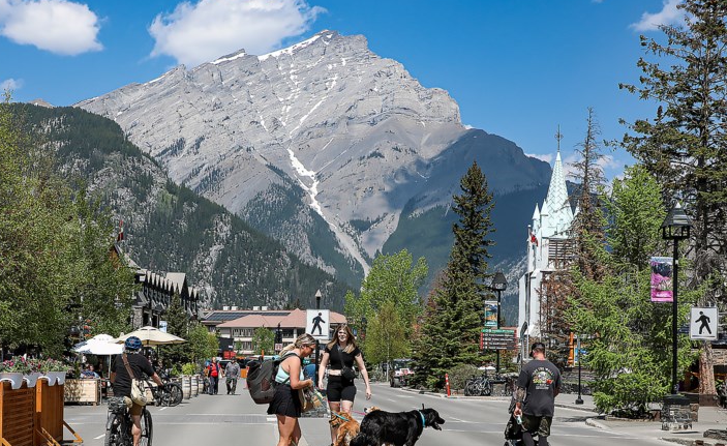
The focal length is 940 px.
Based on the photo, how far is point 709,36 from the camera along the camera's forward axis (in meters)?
45.1

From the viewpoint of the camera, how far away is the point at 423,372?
62147 millimetres

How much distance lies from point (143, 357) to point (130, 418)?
1.38 meters

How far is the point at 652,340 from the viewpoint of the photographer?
3188 centimetres

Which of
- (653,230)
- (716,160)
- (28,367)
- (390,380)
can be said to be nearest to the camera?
(28,367)

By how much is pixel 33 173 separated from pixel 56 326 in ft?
62.8

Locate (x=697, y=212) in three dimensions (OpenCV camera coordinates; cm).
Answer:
(1548, -48, 4451)

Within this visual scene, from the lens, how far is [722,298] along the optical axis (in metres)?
45.3

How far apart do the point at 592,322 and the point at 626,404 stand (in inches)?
127

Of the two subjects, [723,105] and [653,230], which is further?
[723,105]

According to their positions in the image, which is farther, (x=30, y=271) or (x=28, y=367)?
(x=30, y=271)

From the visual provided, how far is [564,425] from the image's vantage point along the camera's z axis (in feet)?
101

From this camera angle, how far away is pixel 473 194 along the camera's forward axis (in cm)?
7562

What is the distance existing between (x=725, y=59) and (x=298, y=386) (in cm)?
3870

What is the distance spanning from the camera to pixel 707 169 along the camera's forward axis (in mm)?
43428

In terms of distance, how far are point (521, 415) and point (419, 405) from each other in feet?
83.2

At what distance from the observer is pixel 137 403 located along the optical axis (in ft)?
47.0

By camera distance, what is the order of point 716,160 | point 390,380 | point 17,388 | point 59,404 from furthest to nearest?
point 390,380, point 716,160, point 59,404, point 17,388

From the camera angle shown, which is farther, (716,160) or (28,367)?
(716,160)

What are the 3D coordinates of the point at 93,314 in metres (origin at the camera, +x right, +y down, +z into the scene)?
(-14.47, 4.88, 49.74)

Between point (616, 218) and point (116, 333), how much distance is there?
30.1 metres

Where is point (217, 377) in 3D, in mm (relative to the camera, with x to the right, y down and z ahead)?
(-8153, 8618, 52207)

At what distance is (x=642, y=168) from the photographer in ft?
111
